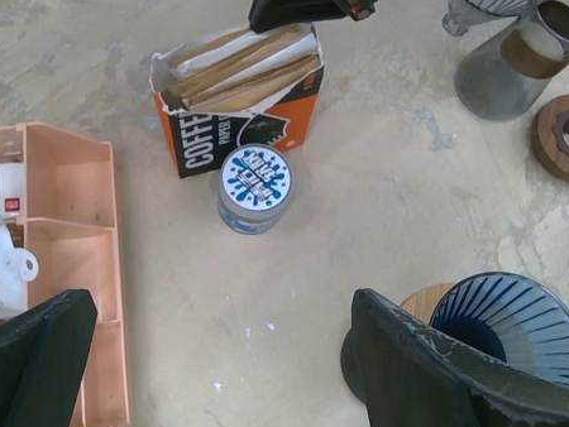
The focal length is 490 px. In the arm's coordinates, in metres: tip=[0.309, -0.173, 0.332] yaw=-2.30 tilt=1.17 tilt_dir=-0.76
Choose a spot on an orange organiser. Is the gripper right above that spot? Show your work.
Orange organiser: pixel (76, 201)
Where the gripper would land: (212, 360)
Error right in the picture ≈ -0.133 m
Error up in the picture ≈ 0.147 m
Picture right, in the arm's axes = (cos(yaw), sin(yaw)) = (cos(-2.30), sin(-2.30)) = (-0.666, -0.746)
Picture up, in the arm's axes = (-sin(yaw), cos(yaw)) = (0.746, -0.666)
Move = error right * picture right + error up * picture up = -0.133 * (-0.666, -0.746) + 0.147 * (0.746, -0.666) = (0.198, 0.001) m
New position = tip + move = (0.309, -0.173) + (0.198, 0.001) = (0.507, -0.172) m
Length of the move = sqrt(0.198^2 + 0.001^2) = 0.198 m
Lined up (within 0.02 m)? 0.198 >= 0.02, so no
